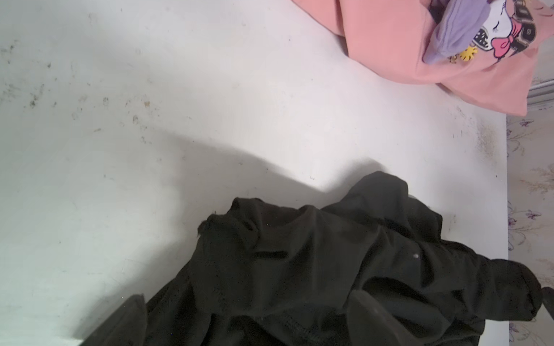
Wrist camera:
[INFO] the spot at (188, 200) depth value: 19.1 cm
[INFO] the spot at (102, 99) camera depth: 15.8 cm
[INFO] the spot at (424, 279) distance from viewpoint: 28.4 cm
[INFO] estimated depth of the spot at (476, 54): 34.5 cm
